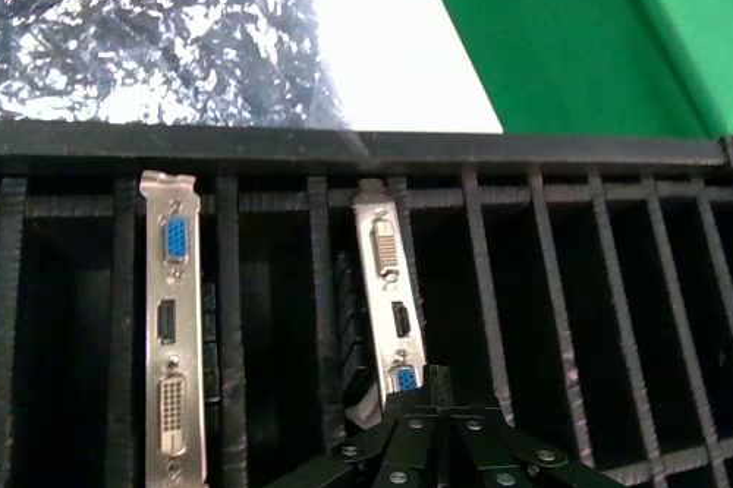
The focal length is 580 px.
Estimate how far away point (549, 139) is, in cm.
27.9
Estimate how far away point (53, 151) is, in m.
0.200
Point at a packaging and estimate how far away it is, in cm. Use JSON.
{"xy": [112, 19], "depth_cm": 30.6}
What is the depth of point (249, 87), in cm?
34.4
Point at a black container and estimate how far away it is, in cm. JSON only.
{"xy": [376, 147], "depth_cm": 24.7}
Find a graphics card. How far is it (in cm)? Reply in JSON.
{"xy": [384, 292], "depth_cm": 23.2}
